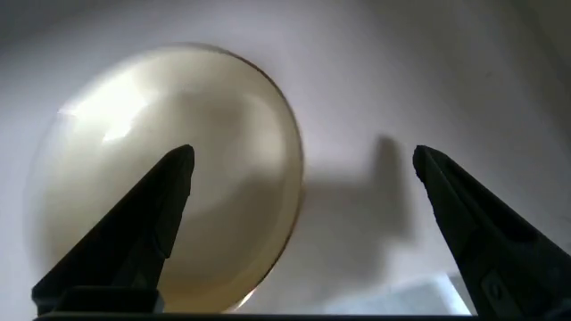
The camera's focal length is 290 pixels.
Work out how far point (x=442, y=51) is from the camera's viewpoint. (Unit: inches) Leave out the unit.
7.3

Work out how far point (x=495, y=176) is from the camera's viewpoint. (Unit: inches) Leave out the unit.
6.4

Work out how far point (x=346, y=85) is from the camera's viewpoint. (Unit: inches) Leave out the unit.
7.7

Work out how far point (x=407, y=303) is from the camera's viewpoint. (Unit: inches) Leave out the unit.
6.2

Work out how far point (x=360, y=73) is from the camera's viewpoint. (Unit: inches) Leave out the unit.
7.7

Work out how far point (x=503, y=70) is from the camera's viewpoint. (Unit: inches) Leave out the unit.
6.9

